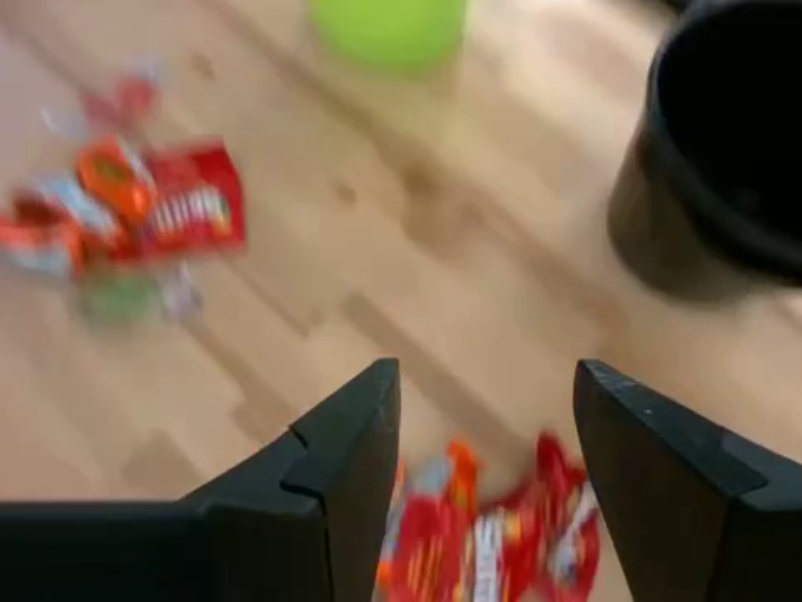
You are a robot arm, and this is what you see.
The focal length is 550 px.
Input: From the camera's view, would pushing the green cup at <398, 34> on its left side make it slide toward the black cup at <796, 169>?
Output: Yes
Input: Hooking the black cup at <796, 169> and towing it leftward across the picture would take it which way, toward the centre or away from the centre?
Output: Toward the centre
